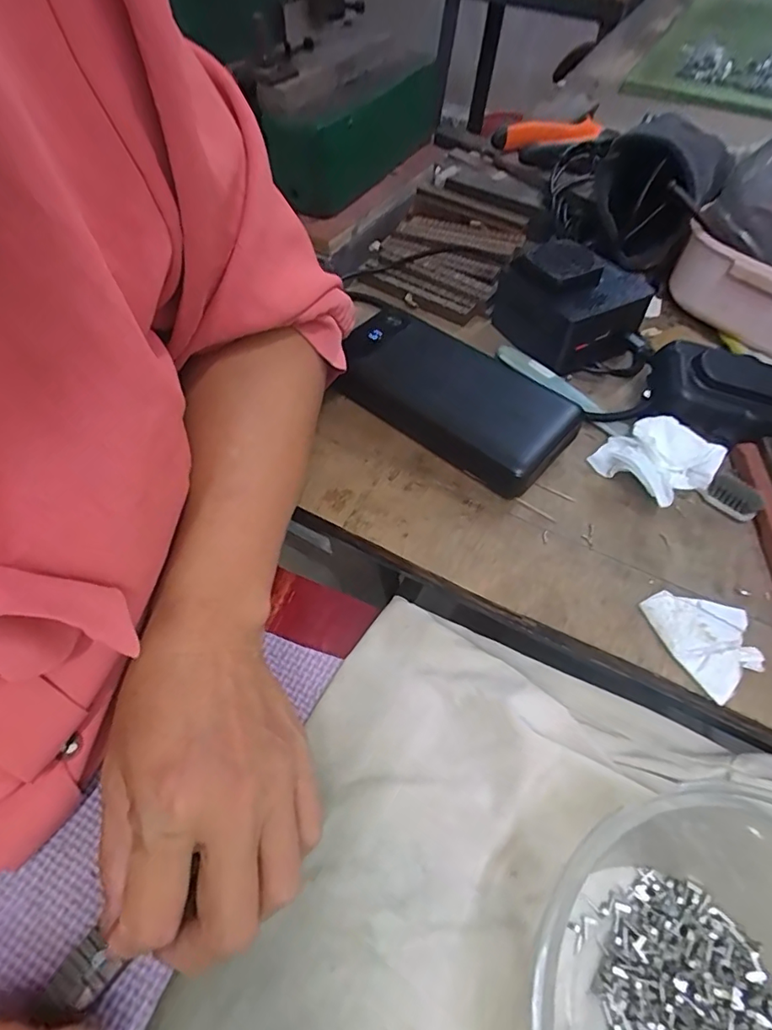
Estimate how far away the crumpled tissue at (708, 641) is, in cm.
25.7
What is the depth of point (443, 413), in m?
0.317
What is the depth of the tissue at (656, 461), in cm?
30.6
